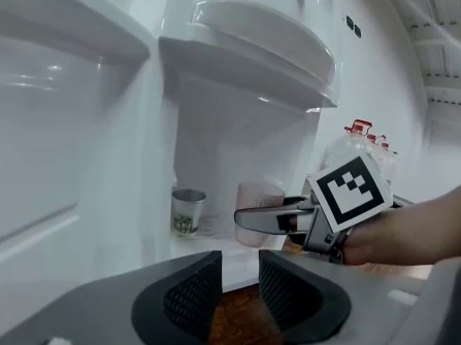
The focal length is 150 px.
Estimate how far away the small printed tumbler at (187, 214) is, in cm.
33.3
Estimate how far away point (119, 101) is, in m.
0.126
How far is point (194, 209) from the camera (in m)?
0.308
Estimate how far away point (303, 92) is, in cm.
20.7
